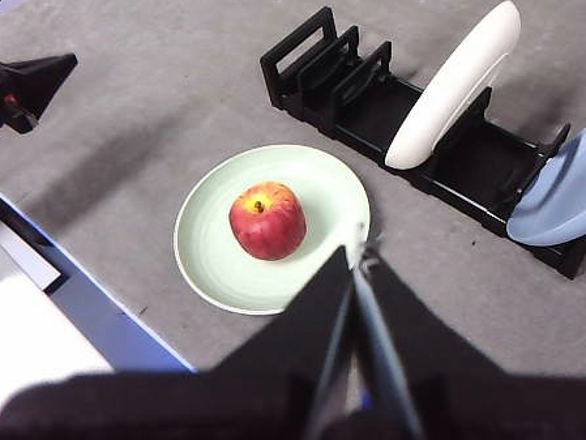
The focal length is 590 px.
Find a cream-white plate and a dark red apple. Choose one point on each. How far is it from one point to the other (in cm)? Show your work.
Cream-white plate: pixel (457, 85), depth ~ 49.6 cm
Dark red apple: pixel (269, 220), depth ~ 54.4 cm
Gap in the image plane ~ 20.4 cm
Depth gap = 54.4 - 49.6 = 4.8 cm
Distance = sqrt(gap in the image plane**2 + depth gap**2) = sqrt(20.4**2 + 4.8**2) = 21.0 cm
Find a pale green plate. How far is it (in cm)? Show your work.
Position in the image: (209, 229)
Opposite edges: (191, 287), (338, 160)
Apparent size = sqrt((338 - 191)**2 + (287 - 160)**2) = 194 px
True size ~ 19.8 cm
Depth = focal length * true size / apparent size = 590 * 19.8 / 194 = 60.2 cm
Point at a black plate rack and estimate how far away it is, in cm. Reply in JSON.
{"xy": [346, 90], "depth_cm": 65.8}
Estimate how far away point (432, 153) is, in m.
0.593
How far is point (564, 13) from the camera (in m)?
0.792
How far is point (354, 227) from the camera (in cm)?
59.9
